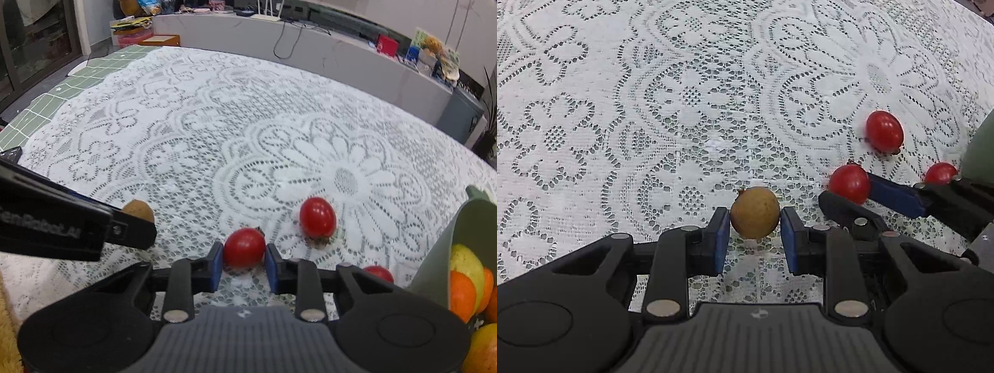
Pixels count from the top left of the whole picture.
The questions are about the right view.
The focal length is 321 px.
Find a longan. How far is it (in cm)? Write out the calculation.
Pixel: (755, 212)
Endpoints: (755, 187), (755, 240)
Size in pixels = 240 - 187 = 53 px
Real size ≈ 2.6 cm
Distance from the camera = focal length × real size / size in pixels = 321 × 2.6 / 53 = 15.7 cm
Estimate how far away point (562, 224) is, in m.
0.155
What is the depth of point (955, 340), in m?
0.043
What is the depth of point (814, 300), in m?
0.179
